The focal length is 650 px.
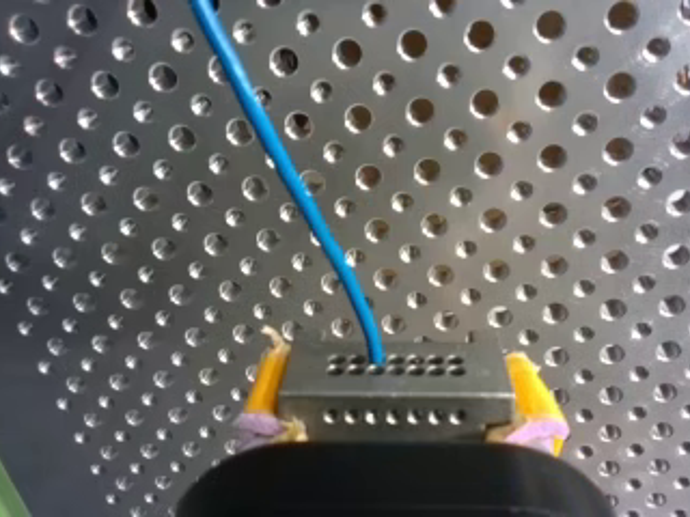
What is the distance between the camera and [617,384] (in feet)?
0.804

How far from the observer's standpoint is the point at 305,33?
200 mm

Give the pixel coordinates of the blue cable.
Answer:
(285,162)

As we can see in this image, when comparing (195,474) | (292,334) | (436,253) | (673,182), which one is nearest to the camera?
(673,182)

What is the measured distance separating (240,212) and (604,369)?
14.9 centimetres

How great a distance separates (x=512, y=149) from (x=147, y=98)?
120 millimetres

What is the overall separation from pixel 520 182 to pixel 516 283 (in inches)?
1.53

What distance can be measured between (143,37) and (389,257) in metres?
0.106

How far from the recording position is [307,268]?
24.1 cm

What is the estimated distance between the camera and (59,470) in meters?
0.317

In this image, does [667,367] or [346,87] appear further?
[667,367]

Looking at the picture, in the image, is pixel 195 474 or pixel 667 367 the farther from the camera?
pixel 195 474

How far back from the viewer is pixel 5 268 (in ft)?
0.858

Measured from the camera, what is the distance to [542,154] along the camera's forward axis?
211mm

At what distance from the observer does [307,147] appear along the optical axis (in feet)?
0.715

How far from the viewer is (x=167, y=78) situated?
21.8 cm

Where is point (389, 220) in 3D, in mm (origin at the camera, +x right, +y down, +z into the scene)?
(15, -13, 226)

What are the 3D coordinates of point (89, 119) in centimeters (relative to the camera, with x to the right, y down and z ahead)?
(-8.6, -4.7, 22.8)
